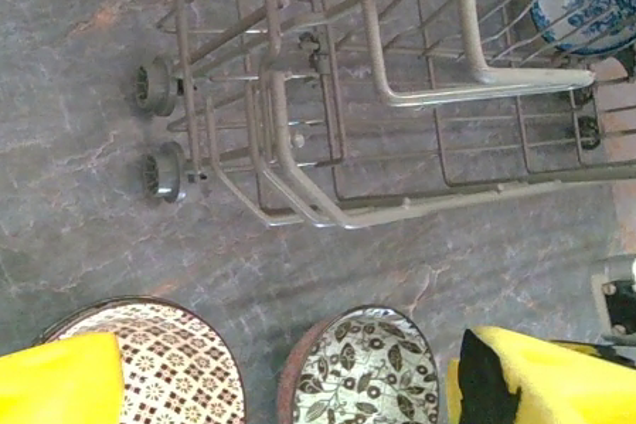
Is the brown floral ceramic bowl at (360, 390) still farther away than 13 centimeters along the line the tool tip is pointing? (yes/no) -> Yes.
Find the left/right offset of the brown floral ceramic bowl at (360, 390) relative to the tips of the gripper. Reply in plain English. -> Something like 5.0 centimeters to the right.
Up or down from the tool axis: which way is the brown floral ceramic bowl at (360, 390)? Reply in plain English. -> You'd move down.
